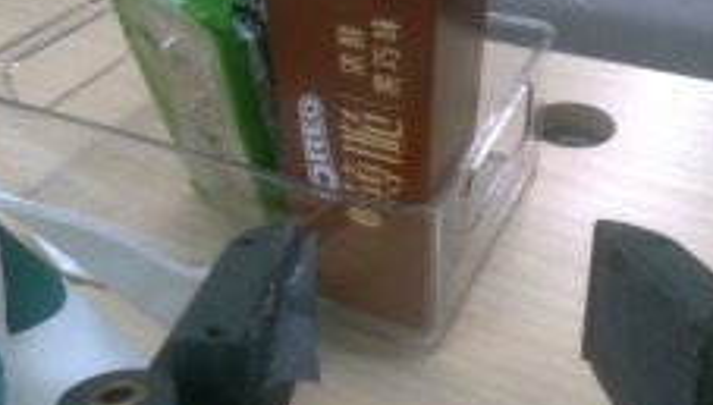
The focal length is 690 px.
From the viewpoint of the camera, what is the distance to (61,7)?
60.0cm

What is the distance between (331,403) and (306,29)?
14.2 cm

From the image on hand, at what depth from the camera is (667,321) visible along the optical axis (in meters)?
0.077

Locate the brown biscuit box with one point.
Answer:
[378,54]

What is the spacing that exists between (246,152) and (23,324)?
9.7 centimetres

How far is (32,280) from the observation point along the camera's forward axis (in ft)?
0.815

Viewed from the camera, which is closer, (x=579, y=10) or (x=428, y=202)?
(x=428, y=202)

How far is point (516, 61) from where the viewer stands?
329 millimetres

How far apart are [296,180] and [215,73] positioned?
0.150 feet

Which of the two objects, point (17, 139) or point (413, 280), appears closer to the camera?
point (413, 280)

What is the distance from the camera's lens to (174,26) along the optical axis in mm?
241

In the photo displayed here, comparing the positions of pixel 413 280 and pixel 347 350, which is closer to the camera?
pixel 413 280

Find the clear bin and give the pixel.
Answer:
(488, 186)

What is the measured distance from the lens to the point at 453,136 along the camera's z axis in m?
0.231

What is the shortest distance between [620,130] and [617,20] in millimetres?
1705

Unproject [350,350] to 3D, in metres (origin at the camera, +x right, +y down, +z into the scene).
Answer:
(-0.002, 0.062, 0.283)

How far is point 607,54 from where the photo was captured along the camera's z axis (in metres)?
1.781

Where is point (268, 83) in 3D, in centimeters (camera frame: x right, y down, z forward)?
(-3.0, -4.1, 23.8)

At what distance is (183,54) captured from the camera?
25.0cm
